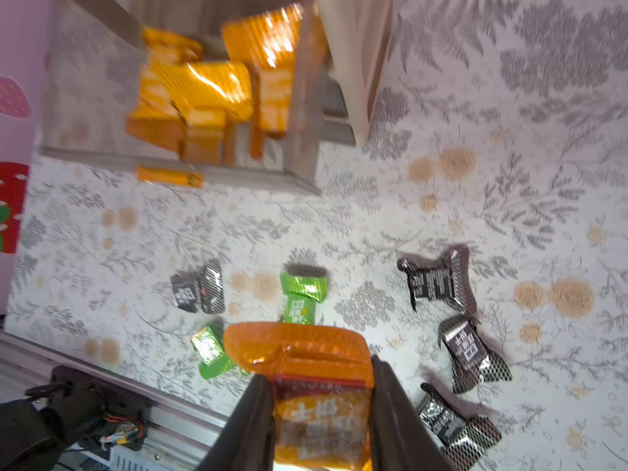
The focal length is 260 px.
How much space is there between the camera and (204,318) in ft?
1.298

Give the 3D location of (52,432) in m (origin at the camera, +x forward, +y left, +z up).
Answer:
(0.339, 0.324, -0.228)

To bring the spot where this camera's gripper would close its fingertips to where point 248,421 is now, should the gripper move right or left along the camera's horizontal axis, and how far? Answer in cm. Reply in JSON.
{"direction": "left", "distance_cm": 1.9}

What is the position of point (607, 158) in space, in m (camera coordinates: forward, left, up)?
(0.278, -0.320, 0.078)

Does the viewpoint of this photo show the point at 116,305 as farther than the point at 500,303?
Yes

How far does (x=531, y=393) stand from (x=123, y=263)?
582 mm

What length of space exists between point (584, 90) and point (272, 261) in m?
0.414

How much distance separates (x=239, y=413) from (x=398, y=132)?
338mm

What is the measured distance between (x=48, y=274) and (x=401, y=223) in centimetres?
60.2

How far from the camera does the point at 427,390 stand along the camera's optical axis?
0.303 metres

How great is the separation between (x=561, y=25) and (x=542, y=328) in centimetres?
32.2

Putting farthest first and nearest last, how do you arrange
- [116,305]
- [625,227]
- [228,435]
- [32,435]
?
[116,305] > [32,435] > [625,227] > [228,435]

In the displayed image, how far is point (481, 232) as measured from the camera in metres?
0.308

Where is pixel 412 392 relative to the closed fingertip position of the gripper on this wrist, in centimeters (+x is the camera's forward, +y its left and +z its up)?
(22.4, -11.6, -12.8)

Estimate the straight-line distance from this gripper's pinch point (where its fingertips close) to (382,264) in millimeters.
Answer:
254

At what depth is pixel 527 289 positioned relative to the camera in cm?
29.4

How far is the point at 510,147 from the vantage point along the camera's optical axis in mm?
302

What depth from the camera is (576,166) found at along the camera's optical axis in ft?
0.936

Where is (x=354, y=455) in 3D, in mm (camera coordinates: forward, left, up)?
(78, -12, -60)

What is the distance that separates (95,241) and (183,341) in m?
0.227

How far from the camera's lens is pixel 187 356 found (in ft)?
1.315

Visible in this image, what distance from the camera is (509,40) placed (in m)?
0.304

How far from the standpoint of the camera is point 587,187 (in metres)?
0.282

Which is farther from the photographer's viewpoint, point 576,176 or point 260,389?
point 576,176

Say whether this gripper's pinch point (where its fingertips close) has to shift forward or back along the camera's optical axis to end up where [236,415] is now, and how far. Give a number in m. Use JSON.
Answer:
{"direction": "back", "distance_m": 0.026}

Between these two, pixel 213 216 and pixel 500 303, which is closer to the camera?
pixel 500 303

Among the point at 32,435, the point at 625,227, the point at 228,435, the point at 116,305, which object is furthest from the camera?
the point at 116,305
